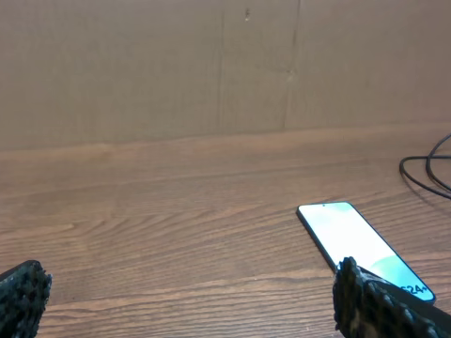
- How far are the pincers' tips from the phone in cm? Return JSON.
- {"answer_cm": 31.4}
